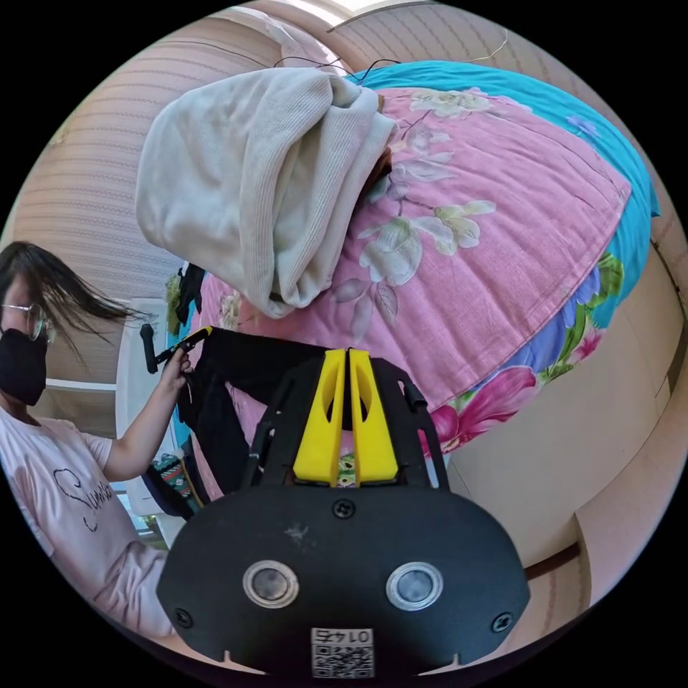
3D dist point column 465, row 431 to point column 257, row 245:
33.3cm
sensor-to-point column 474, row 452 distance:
63.2cm
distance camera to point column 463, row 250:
18.8cm
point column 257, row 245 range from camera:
16.6cm
